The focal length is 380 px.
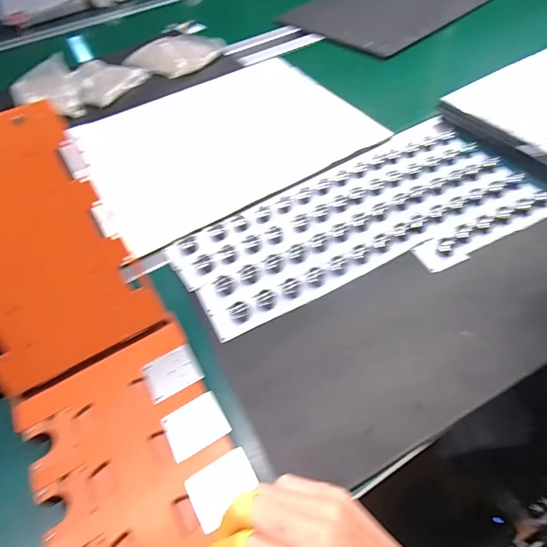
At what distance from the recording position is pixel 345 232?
50.7cm

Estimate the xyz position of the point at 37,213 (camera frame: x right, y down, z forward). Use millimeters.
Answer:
(-224, -56, 362)

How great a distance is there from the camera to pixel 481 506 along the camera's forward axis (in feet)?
2.449

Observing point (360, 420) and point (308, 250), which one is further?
point (308, 250)

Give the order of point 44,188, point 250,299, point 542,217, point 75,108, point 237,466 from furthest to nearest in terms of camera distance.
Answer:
point 75,108 → point 542,217 → point 250,299 → point 44,188 → point 237,466

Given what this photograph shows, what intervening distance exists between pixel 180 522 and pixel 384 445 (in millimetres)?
188

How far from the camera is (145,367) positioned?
0.387 m

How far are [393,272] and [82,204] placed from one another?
362 millimetres

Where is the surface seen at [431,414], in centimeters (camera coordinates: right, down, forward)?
(15.1, 13.6, 36.8)

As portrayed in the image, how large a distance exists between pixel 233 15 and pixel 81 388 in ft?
4.369

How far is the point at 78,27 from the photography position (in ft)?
3.757

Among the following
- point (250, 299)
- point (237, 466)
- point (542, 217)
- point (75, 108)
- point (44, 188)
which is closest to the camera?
point (237, 466)

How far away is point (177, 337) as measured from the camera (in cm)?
40.5

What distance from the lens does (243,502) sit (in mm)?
224

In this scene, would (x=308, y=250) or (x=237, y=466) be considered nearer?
(x=237, y=466)

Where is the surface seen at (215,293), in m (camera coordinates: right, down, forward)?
(-0.072, 0.025, 0.471)

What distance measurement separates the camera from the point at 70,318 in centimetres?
39.1

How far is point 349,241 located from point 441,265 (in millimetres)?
117

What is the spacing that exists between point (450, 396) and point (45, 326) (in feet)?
1.338

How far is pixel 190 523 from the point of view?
1.013ft

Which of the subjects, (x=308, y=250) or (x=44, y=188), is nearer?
(x=44, y=188)

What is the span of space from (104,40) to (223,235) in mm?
1088

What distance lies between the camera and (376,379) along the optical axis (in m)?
0.401
